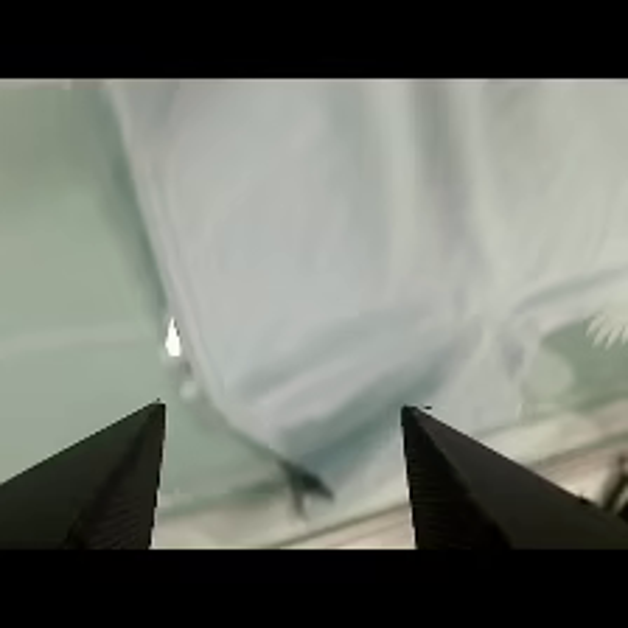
Question: Depth reading at pixel (93, 309), in millimetres?
Answer: ~274 mm

Question: Estimate the distance that separates pixel (363, 534) and pixel (587, 447). Measure in millimetres.
Answer: ~256 mm

Question: what depth is pixel (363, 534) at
Measure in millimetres.
Answer: ~474 mm

